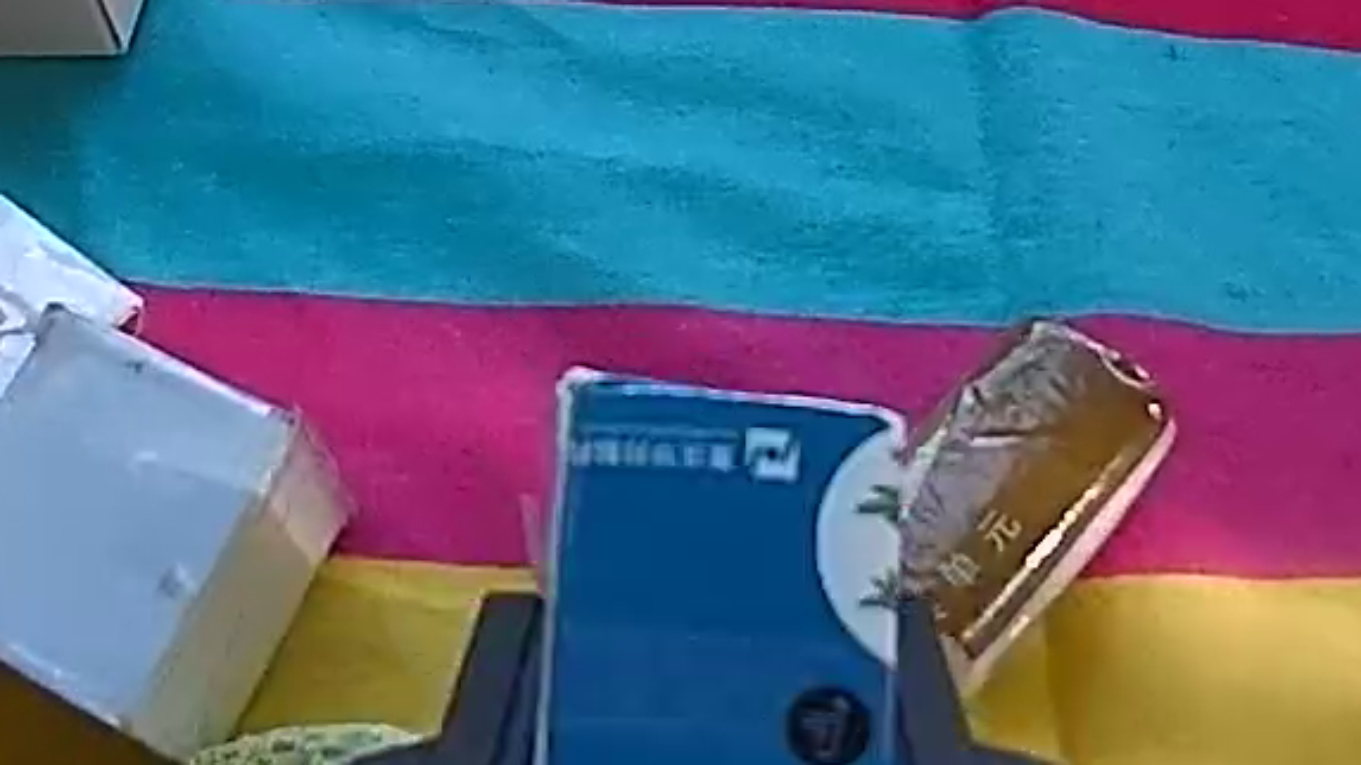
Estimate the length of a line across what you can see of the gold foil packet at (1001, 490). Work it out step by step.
Physical size ≈ 2.8 cm
Edge pixels: (924, 424), (1085, 562)
Apparent size = √((1085 − 924)² + (562 − 424)²) = 212 px
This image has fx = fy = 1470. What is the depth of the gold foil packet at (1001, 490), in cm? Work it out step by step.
Distance from the camera = focal length × physical size ÷ apparent size = 1470 × 2.8 ÷ 212 = 19.4 cm
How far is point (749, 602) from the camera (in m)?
0.10
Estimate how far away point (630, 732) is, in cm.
9.1
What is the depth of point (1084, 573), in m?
0.20
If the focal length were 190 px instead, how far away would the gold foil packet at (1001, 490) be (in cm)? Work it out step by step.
Distance from the camera = focal length × physical size ÷ apparent size = 190 × 2.8 ÷ 212 = 2.5 cm
